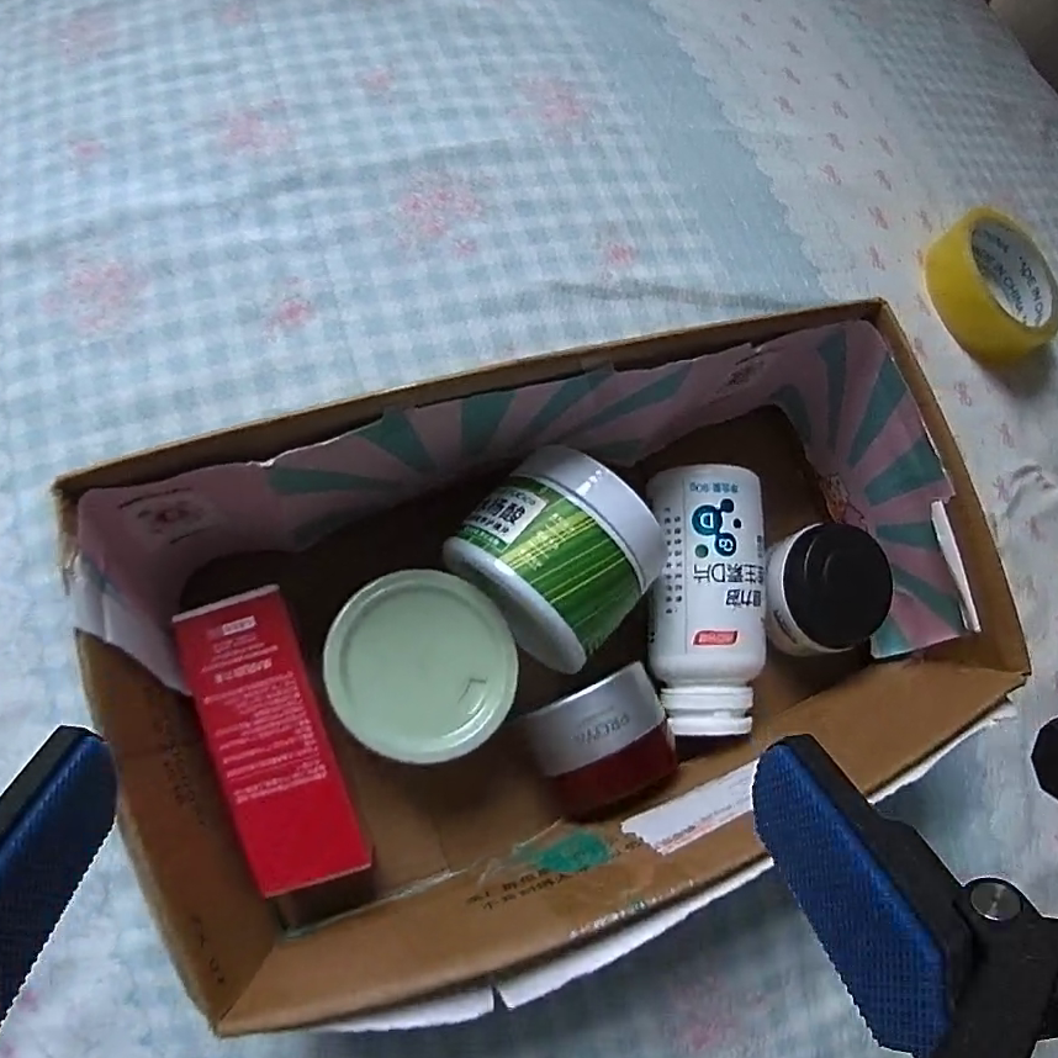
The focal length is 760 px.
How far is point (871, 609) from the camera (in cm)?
28.2
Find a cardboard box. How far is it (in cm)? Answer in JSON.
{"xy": [538, 927], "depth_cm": 19.8}
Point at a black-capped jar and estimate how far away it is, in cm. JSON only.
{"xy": [828, 576], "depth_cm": 28.1}
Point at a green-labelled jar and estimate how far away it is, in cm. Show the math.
Location: (556, 545)
Edges: (495, 488), (625, 617)
Span in pixels = √((625 - 495)² + (617 - 488)²) = 183 px
Actual span ≈ 6.5 cm
Distance from the camera = focal length · actual span / span in pixels = 760 · 6.5 / 183 = 27.0 cm
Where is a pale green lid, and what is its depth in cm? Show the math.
Location: (421, 665)
Edges: (376, 581), (463, 756)
Span in pixels = √((463 - 376)² + (756 - 581)²) = 195 px
Actual span ≈ 6.9 cm
Distance from the camera = focal length · actual span / span in pixels = 760 · 6.9 / 195 = 26.9 cm
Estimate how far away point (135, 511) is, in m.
0.24
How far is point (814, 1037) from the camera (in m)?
0.27
